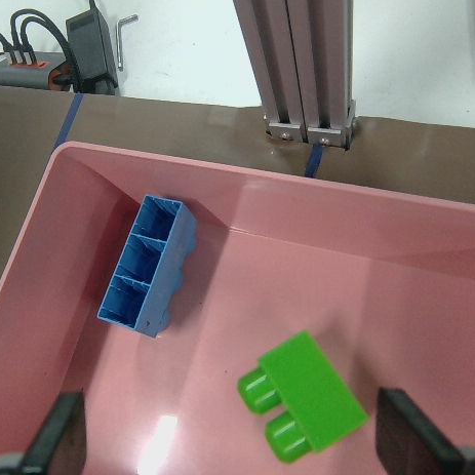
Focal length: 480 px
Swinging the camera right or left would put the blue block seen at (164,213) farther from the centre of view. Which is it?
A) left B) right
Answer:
B
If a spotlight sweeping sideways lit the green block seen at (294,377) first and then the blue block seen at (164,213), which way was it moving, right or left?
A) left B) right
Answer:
A
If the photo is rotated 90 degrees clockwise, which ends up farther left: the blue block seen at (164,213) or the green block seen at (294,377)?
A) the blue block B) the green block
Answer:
B
